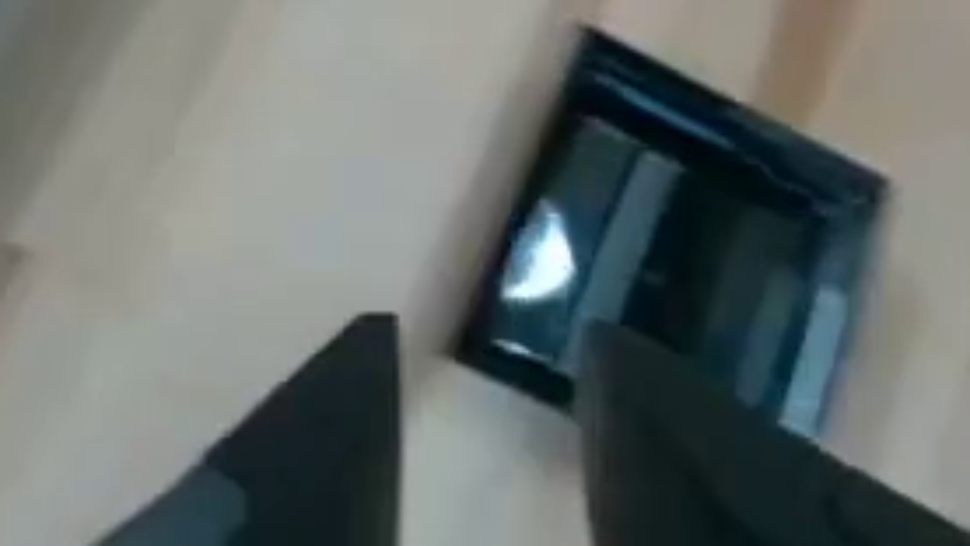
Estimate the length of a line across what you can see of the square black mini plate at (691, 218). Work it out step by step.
True size ≈ 6.1 cm
Edges: (520, 195), (848, 336)
Size in pixels = √((848 - 520)² + (336 - 195)²) = 357 px
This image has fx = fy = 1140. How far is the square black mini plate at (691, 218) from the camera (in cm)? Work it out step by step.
Depth = focal length × true size / size in pixels = 1140 × 6.1 / 357 = 19.5 cm
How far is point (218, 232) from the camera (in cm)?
17.5
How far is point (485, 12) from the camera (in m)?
0.195
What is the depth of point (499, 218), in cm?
18.5
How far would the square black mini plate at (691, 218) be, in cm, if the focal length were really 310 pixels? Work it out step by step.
Depth = focal length × true size / size in pixels = 310 × 6.1 / 357 = 5.3 cm
